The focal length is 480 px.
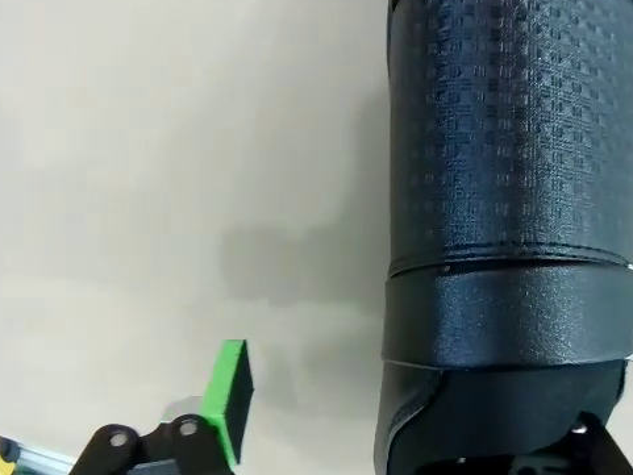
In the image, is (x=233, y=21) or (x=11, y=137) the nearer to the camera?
(x=233, y=21)

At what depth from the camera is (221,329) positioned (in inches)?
8.11

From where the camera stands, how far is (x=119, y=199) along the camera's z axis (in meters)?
0.177

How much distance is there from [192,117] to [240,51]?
0.095ft

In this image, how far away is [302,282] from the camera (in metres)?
0.190

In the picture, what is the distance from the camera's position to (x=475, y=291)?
0.089 m

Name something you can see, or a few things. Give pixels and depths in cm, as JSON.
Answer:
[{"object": "shoe", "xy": [517, 161], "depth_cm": 9.4}]

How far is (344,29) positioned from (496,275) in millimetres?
95

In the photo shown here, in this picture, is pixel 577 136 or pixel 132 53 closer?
pixel 577 136

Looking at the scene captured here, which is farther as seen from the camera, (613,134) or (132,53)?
(132,53)

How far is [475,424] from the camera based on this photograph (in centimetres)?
9.1

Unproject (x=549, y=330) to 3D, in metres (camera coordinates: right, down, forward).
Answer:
(0.046, 0.019, 0.086)

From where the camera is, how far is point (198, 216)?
0.586 ft

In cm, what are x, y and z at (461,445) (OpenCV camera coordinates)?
(3.1, 4.5, 9.3)

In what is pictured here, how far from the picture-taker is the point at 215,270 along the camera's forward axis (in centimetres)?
19.0

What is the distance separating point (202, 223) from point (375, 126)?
75 millimetres

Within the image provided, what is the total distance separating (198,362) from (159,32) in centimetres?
14.7

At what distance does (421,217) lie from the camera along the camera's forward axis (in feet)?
0.340
